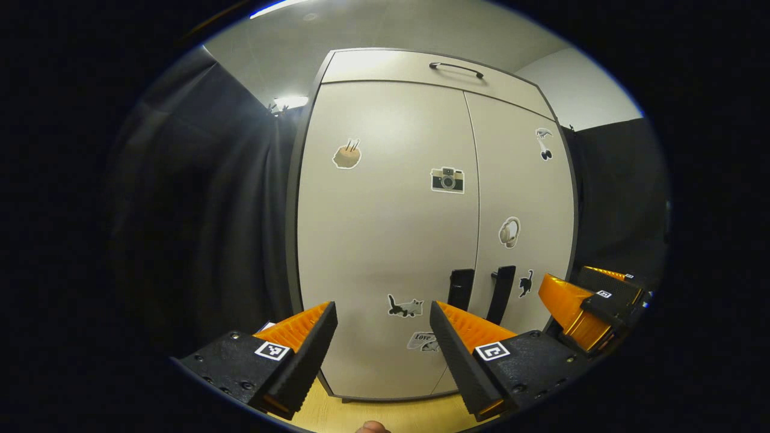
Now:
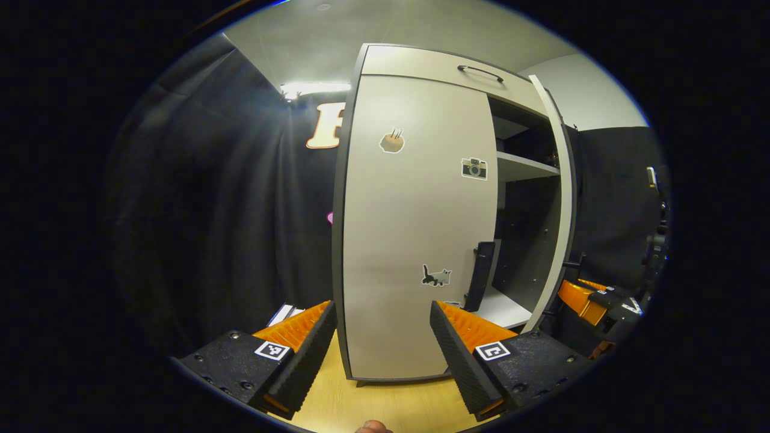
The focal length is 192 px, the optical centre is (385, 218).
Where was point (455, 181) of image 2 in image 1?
[424, 196]
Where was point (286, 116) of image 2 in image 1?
[272, 130]
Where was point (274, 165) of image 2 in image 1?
[261, 179]
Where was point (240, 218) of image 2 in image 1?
[226, 233]
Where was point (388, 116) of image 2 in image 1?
[346, 126]
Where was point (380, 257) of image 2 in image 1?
[339, 284]
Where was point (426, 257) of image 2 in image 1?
[393, 283]
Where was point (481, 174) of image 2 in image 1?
[456, 186]
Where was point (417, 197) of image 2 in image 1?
[377, 217]
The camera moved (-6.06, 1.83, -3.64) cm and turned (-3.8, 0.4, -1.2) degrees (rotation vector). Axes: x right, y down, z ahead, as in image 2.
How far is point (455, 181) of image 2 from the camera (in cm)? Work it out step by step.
Match in image 1: (424, 196)
Lens distortion: too large to triangulate
Depth ~ 28.5 cm
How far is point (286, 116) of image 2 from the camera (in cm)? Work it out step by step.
Match in image 1: (272, 130)
Lens distortion: too large to triangulate
Depth ~ 80.7 cm
